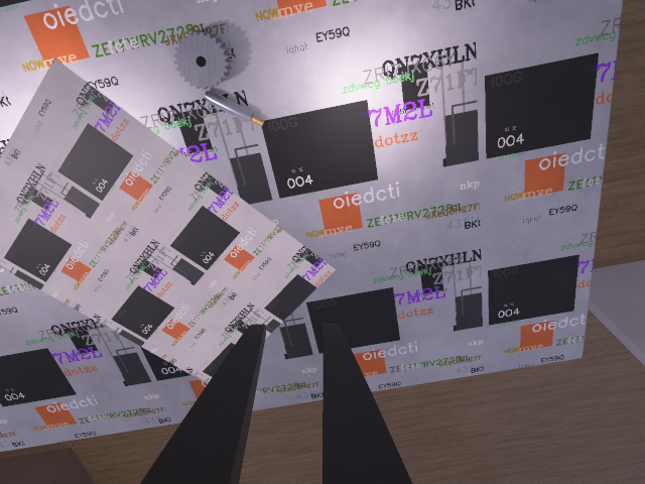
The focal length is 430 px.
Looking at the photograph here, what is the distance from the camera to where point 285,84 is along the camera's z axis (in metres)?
0.347

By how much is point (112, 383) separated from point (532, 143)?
506mm

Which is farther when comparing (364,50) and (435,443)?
(435,443)

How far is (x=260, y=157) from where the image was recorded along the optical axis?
37.4 centimetres

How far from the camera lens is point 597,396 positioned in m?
1.661

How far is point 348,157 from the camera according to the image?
377 mm

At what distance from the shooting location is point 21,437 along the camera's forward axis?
52.3 cm

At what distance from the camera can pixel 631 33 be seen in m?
1.079

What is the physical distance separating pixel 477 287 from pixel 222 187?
27.6 centimetres

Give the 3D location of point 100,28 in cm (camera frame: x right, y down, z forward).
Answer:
(-17.0, -16.3, 32.5)

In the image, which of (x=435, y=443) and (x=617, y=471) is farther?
(x=617, y=471)

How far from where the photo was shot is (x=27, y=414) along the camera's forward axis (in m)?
0.506

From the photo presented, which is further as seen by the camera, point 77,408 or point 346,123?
point 77,408

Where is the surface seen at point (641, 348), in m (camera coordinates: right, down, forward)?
(0.804, 0.268, 1.073)

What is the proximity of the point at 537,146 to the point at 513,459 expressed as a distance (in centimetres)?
186.6

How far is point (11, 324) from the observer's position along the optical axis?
0.447m

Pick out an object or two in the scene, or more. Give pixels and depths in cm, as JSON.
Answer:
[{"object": "gear", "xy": [196, 63], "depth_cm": 31.8}, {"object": "plug", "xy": [232, 108], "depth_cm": 34.5}]

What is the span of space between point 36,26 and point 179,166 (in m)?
0.143
